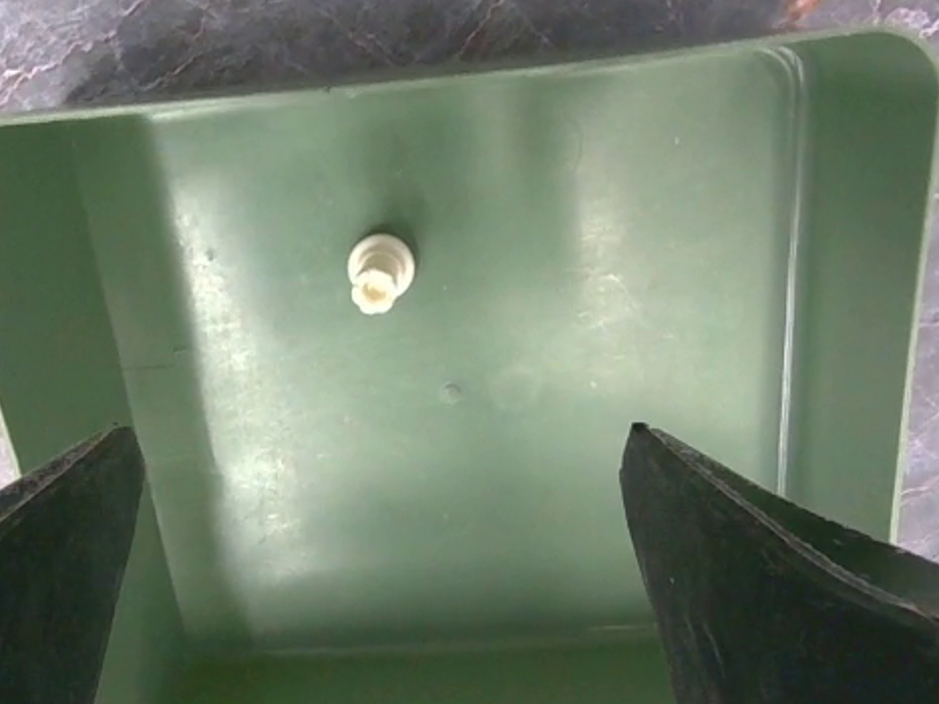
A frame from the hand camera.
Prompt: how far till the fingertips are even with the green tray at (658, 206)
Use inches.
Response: 3.5

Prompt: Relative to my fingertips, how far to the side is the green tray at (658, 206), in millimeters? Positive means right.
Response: 73

